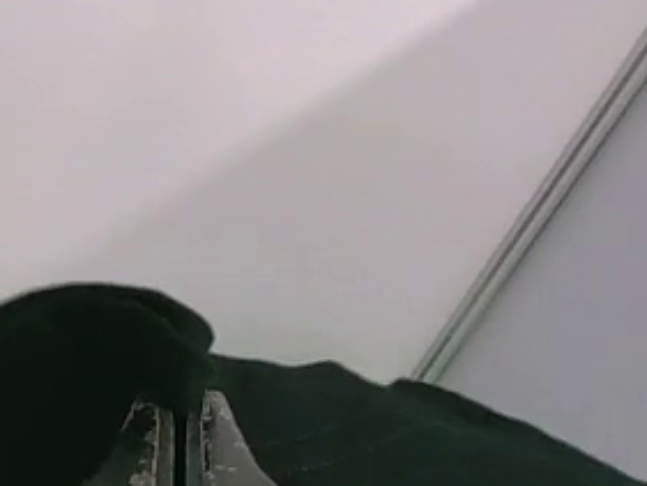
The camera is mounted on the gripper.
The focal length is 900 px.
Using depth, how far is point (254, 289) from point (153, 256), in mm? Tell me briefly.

From point (254, 289) to point (153, 256) it is 152 millimeters.

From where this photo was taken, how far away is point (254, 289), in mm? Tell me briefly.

Looking through the camera, point (254, 289) is about 1078 millimeters away.

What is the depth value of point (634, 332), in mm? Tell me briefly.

Point (634, 332) is at a depth of 1117 millimeters.

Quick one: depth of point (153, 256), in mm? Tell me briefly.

Looking through the camera, point (153, 256) is about 973 millimeters away.

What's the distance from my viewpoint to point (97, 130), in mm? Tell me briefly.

Seen from the camera, point (97, 130) lies at a depth of 851 millimeters.

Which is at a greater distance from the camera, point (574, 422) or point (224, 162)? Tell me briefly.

Of point (574, 422) and point (224, 162), the one sitting further away is point (574, 422).

